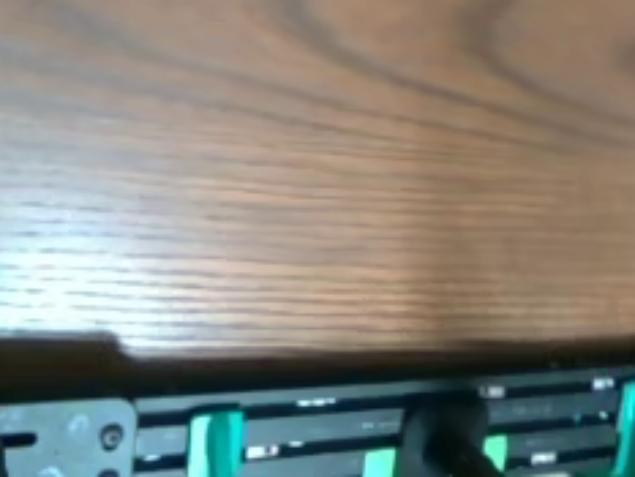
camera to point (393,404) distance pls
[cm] 42.1 cm.
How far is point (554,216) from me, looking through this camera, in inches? 17.6 in.
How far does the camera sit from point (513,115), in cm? 42.1 cm.
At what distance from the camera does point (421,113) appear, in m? 0.403 m.
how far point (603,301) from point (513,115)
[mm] 125 mm.
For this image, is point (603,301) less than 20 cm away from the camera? No.
